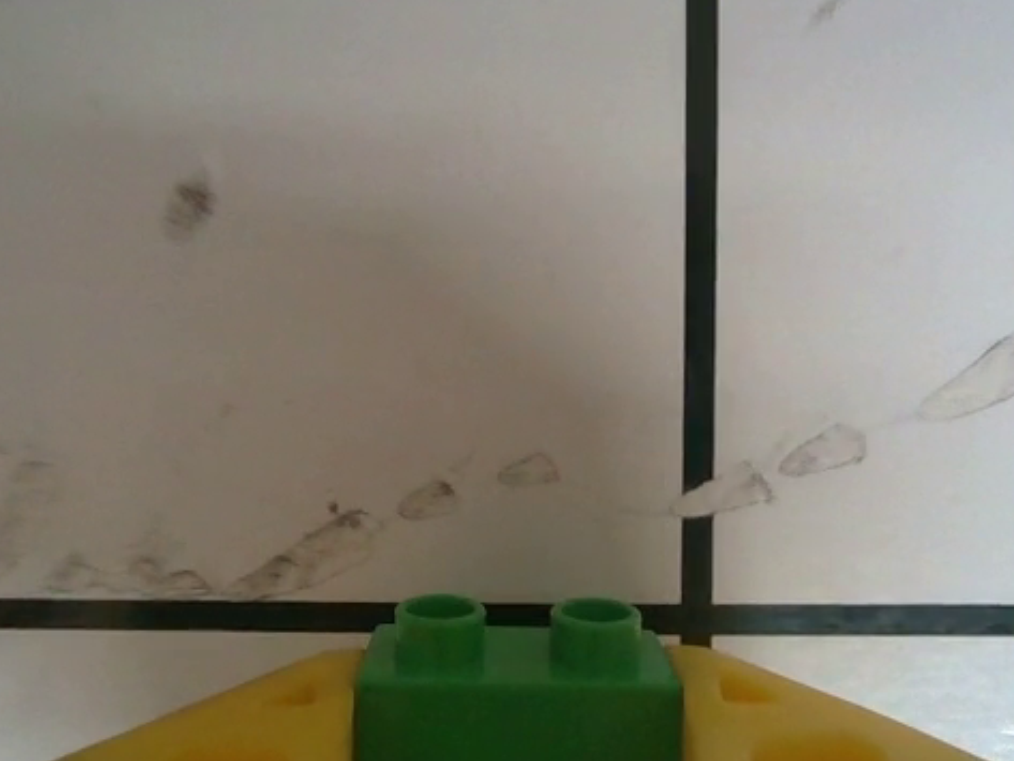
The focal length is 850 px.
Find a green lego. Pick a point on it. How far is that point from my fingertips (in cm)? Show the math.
Where the fingertips would meet: pixel (506, 697), depth ~ 9.4 cm
Green lego: pixel (519, 749), depth ~ 7.5 cm
Forward = object depth - fingertip depth = 7.5 - 9.4 = -1.9 cm
Right of the fingertips ~ 0.1 cm
Down from the fingertips ~ -0.2 cm
Total distance = sqrt(forward**2 + right**2 + down**2) = sqrt((-1.9)**2 + 0.1**2 + (-0.2)**2) = 1.9 cm
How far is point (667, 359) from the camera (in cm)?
10.4
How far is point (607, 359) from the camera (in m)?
0.10
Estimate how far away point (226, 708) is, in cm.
7.7
